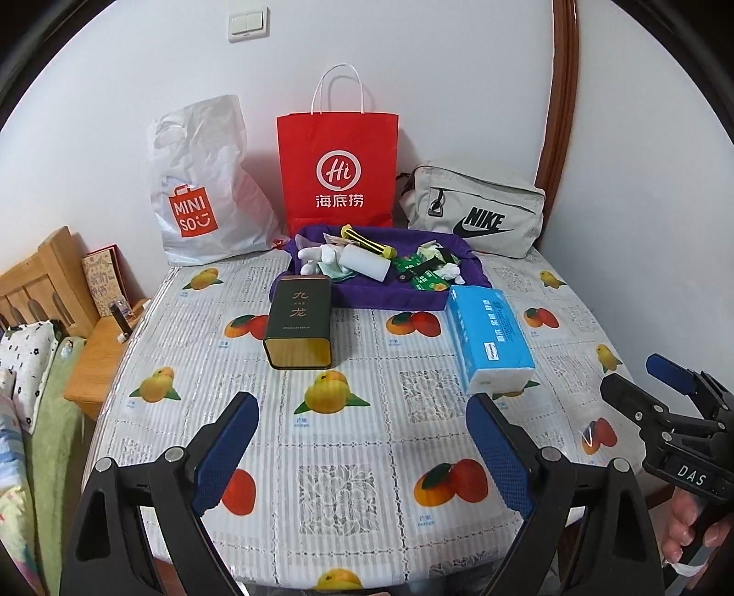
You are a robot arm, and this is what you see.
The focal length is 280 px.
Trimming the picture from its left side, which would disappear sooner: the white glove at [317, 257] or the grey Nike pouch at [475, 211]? the white glove
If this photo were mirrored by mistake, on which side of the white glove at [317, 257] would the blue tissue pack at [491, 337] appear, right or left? left
